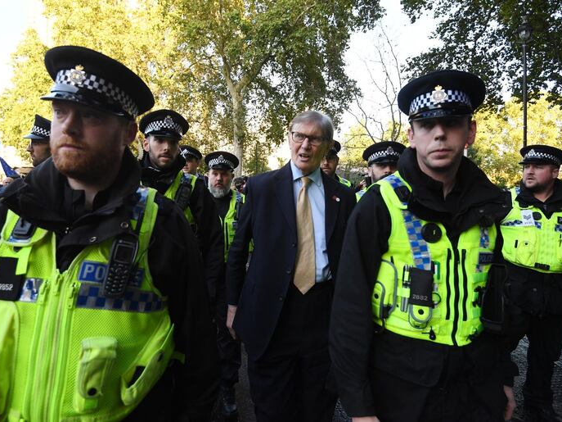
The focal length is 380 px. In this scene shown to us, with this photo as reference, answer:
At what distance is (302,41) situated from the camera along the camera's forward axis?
16695 millimetres

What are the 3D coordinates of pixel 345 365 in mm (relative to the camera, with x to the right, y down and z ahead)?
(297, 712, 1739)

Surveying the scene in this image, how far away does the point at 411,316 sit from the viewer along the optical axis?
1.73 m

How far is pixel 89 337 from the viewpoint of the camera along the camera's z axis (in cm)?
131

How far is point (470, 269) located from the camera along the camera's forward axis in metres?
1.79

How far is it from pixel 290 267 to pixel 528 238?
9.22 ft

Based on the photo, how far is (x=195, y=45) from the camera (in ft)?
58.8

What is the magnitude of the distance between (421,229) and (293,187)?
1.14 metres

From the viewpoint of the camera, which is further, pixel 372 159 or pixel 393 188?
pixel 372 159

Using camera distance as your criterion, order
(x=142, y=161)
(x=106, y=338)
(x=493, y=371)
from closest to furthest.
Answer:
1. (x=106, y=338)
2. (x=493, y=371)
3. (x=142, y=161)

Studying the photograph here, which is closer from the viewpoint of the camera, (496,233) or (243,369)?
(496,233)

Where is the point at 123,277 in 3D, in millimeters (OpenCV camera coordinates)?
(-572, 241, 1351)

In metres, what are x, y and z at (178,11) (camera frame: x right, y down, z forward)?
(-5.11, -9.93, 18.61)

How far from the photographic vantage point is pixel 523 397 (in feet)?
12.8

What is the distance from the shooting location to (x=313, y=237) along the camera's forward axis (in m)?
2.62

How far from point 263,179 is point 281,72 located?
18283 mm

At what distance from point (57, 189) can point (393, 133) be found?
552 inches

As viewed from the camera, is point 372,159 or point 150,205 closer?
point 150,205

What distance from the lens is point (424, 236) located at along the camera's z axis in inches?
69.9

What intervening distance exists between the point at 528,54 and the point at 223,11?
13.7m

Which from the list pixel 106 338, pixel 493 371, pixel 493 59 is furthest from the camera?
pixel 493 59

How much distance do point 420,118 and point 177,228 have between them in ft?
4.27

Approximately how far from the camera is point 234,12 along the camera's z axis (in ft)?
54.8
